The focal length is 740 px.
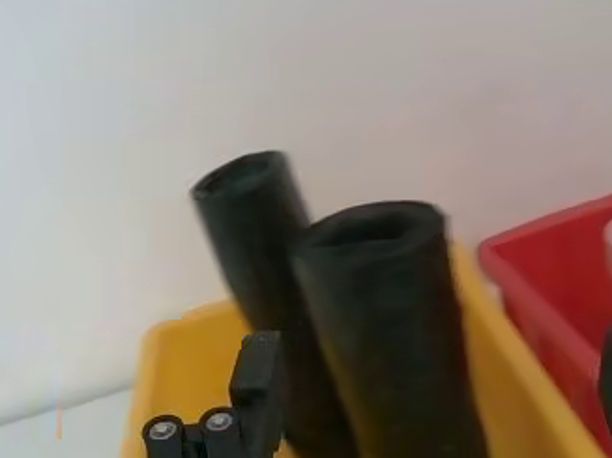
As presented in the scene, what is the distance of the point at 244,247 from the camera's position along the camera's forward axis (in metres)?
0.304

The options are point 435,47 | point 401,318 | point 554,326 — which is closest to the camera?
point 401,318

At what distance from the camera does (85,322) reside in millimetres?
488

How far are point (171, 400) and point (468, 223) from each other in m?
0.215

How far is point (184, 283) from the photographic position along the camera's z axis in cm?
48.2

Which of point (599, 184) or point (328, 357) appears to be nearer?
point (328, 357)

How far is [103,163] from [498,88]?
9.26 inches

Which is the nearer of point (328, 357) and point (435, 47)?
point (328, 357)

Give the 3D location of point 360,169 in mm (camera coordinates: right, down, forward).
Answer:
(34, -36, 454)

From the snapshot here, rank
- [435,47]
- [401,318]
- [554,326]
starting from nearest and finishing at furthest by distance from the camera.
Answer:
1. [401,318]
2. [554,326]
3. [435,47]

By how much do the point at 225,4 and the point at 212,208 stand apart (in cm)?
15.2

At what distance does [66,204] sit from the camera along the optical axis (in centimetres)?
44.8

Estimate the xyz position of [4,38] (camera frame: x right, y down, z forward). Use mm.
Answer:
(-147, -93, 399)

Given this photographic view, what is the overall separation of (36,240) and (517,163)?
0.972 ft

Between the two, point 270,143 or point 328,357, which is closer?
point 328,357

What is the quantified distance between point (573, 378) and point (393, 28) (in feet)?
0.738

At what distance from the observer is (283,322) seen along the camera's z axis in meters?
0.317

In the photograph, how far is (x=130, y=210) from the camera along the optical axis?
45.3cm

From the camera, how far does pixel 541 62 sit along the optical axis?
0.447 meters

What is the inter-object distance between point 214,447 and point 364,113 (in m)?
0.321

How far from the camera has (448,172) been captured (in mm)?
463

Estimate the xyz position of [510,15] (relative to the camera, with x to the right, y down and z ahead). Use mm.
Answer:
(121, -126, 434)

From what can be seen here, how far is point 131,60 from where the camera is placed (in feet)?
1.344
